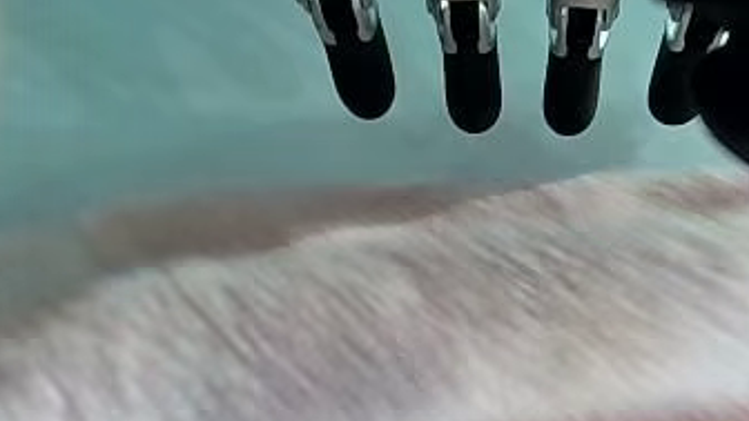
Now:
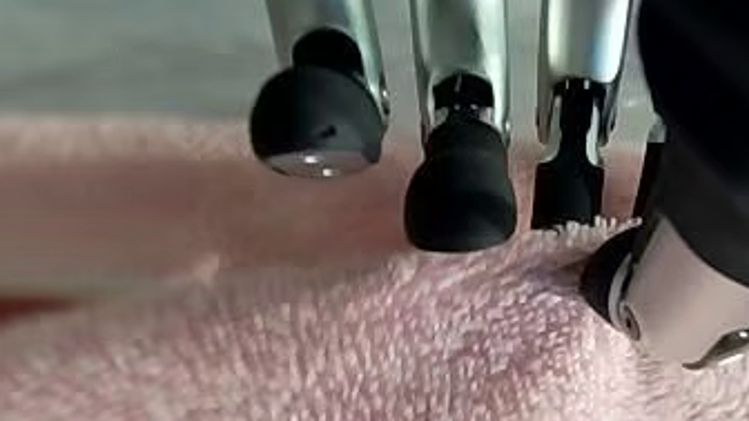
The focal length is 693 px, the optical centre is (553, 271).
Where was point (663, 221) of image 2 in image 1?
on the gripper
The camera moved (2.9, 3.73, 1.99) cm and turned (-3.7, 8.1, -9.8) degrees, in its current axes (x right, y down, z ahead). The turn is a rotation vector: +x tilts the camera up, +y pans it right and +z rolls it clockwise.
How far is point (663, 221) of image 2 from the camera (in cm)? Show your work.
Match in image 1: it moves with the camera, so can't triangulate
Depth ≈ 9.5 cm
